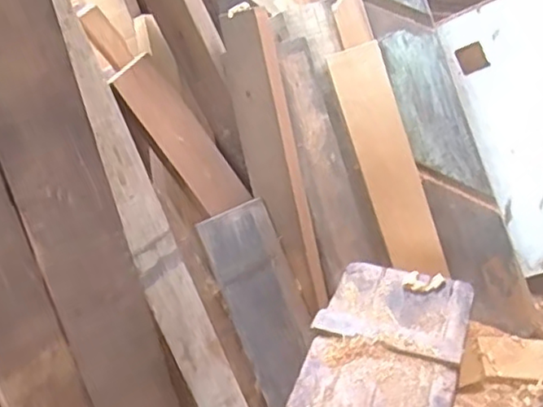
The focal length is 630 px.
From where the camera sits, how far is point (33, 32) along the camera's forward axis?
0.77 metres

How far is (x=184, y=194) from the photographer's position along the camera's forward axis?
1188 mm

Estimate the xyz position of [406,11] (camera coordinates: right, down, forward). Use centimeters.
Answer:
(27.8, -39.5, 127.3)

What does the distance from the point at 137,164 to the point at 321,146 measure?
38.4cm

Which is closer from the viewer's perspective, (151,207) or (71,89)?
(71,89)

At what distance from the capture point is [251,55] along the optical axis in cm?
115.5

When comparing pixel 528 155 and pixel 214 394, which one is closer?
pixel 214 394

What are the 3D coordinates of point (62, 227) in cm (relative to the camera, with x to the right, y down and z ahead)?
(-28.0, 3.2, 87.5)

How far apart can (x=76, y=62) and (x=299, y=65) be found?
436mm

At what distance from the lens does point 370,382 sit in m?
0.78

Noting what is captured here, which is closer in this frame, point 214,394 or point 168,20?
point 214,394

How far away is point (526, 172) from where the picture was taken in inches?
57.74

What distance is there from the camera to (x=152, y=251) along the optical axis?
1.04 m

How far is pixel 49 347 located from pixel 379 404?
0.47 metres

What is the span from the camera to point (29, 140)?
2.649 ft

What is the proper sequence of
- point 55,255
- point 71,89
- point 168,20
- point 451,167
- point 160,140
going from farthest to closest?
1. point 168,20
2. point 451,167
3. point 160,140
4. point 55,255
5. point 71,89

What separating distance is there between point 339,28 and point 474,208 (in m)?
0.49

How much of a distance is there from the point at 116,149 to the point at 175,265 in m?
0.22

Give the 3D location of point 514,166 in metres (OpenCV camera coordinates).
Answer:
(0.580, -0.088, 1.475)

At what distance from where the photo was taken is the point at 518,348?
140.2 cm

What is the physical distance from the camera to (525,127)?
4.685ft

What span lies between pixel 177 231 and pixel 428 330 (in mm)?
520

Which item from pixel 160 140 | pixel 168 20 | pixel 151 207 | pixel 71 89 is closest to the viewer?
pixel 71 89
